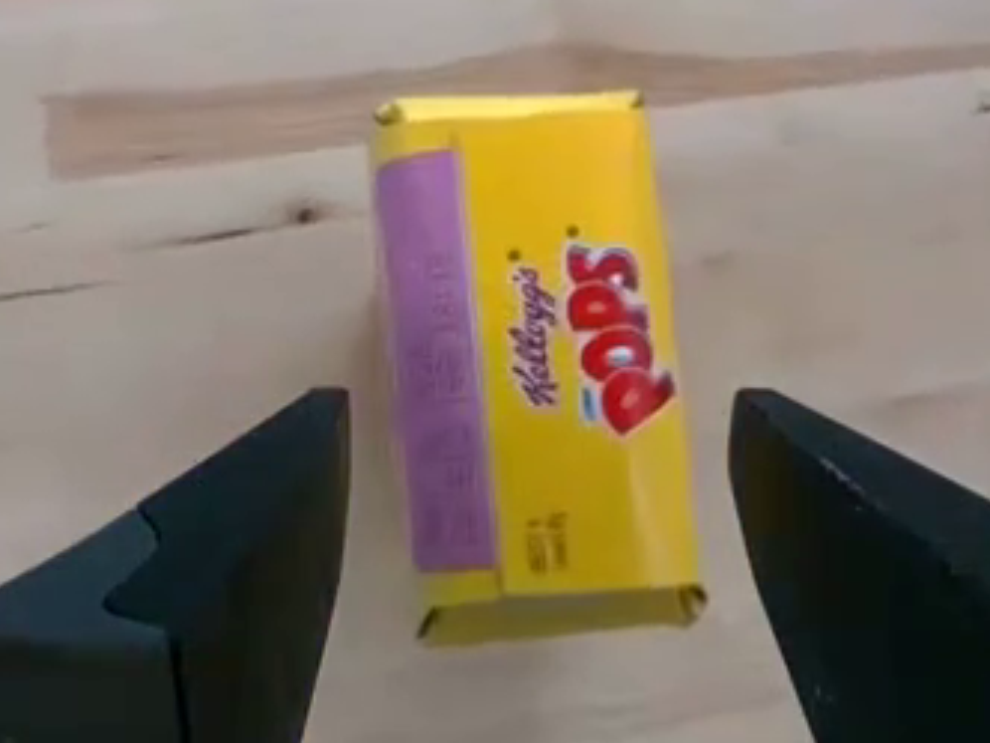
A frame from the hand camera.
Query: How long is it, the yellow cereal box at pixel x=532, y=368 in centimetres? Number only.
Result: 7.3
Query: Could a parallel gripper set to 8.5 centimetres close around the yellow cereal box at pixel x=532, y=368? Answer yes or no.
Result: Yes
